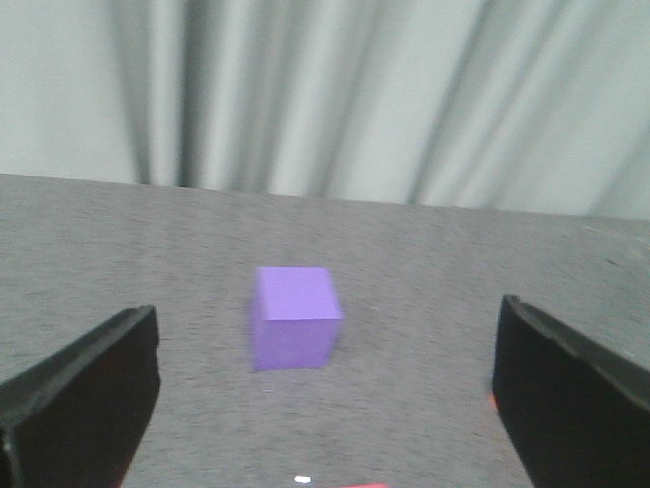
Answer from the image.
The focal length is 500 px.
The depth of the point at (179, 287) is 18.3 in.
Along the optical axis, the point at (478, 333) is offset behind the point at (236, 404) by 4.7 in.
The camera sees the point at (365, 276) at a depth of 21.1 in.
